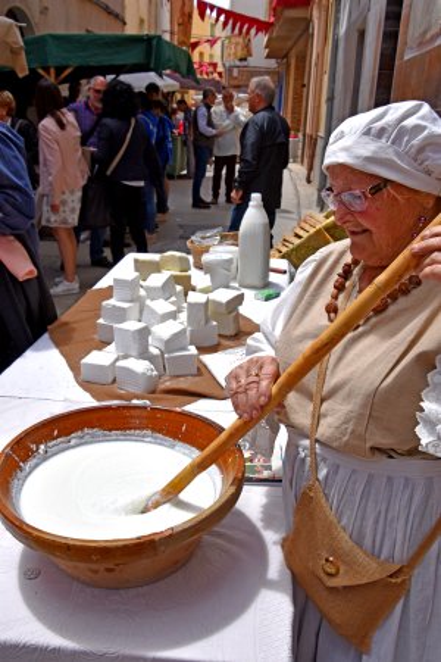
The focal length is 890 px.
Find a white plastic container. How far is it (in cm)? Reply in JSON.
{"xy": [253, 246], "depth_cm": 263.2}
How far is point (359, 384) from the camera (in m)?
1.519
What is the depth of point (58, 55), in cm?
482.4
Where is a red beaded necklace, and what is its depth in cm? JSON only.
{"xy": [382, 302], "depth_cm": 154.4}
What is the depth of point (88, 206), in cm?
426.5
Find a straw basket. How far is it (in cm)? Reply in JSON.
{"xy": [205, 249], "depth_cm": 284.1}
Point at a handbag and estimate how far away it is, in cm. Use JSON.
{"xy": [100, 193], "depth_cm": 426.5}
